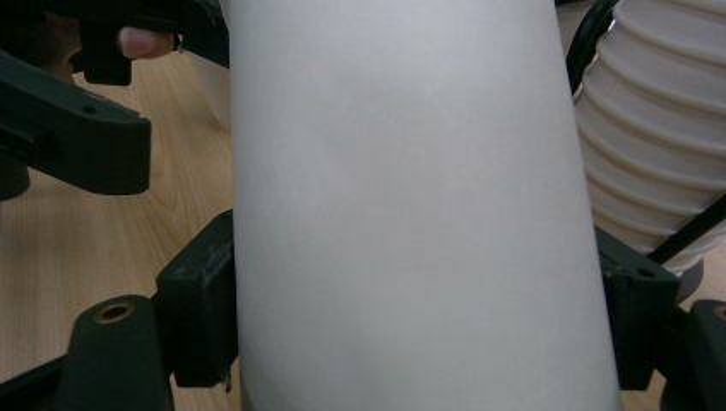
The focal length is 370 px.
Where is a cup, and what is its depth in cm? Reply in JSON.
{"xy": [411, 206], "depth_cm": 5.5}
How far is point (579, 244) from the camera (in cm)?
6.1
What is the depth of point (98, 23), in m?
0.150
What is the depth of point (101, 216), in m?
0.246
